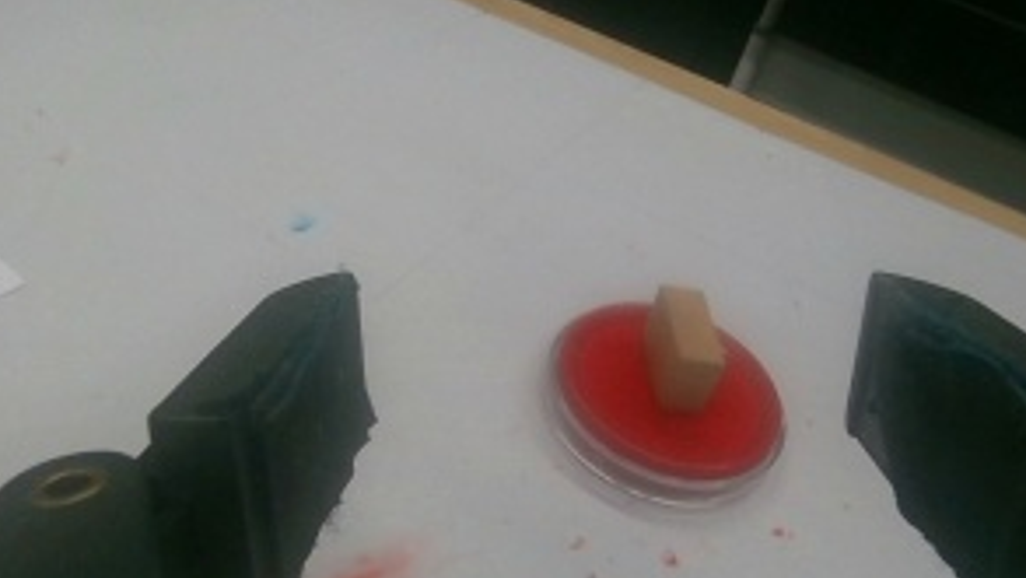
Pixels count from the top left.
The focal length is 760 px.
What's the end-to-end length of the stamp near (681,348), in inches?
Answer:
1.5 inches.
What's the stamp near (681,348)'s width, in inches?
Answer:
0.9 inches.
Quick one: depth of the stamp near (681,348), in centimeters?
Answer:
22.7 centimeters.
